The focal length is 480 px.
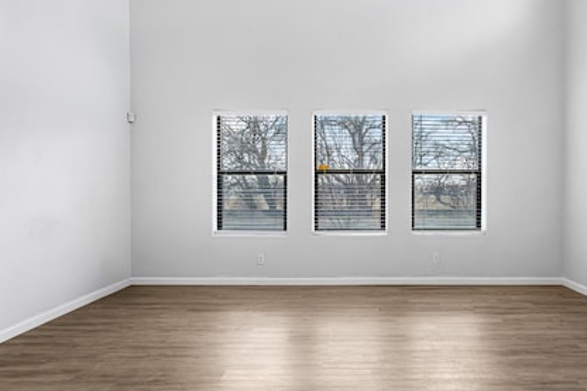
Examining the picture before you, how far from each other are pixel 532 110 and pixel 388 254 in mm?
2376

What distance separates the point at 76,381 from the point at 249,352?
1045 millimetres

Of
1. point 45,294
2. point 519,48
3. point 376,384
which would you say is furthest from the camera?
point 519,48

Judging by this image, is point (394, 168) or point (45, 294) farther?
point (394, 168)

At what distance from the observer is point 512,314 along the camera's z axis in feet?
13.7

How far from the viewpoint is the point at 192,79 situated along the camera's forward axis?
5787 millimetres

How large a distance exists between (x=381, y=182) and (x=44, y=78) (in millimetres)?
3522

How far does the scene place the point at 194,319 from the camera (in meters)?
4.36

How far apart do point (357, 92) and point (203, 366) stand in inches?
139

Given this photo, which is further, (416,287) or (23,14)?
(416,287)

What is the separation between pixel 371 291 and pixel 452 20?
323cm

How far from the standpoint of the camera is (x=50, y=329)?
4.22 m

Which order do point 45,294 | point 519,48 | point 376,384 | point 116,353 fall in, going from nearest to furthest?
point 376,384 < point 116,353 < point 45,294 < point 519,48

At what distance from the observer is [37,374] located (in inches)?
126

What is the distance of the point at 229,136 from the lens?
5.89 m

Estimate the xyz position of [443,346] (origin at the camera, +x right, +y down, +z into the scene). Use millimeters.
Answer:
(1079, 1079, 3382)

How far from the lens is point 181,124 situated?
5.82m

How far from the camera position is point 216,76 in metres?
5.75

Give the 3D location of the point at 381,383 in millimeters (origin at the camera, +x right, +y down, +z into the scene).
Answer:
(518, 1089, 2792)

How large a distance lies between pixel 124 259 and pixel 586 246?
513 centimetres

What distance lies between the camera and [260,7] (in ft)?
18.6

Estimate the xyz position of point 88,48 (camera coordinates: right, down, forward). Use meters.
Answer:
(-2.03, -1.47, 5.06)
